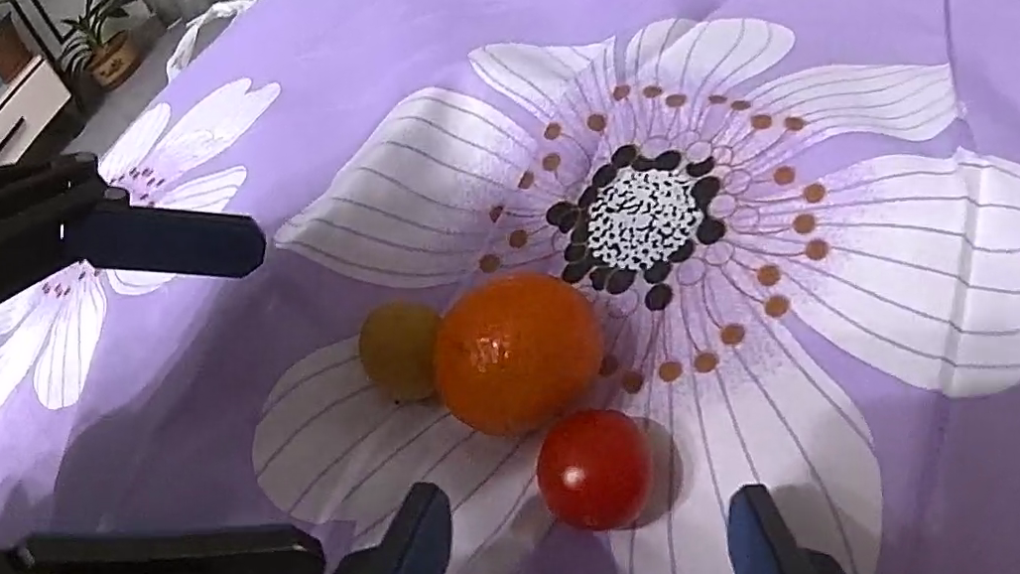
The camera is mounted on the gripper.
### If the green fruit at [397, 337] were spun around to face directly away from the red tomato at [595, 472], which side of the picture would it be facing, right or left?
Left.

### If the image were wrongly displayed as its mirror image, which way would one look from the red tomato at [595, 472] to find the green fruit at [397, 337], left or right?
Right.

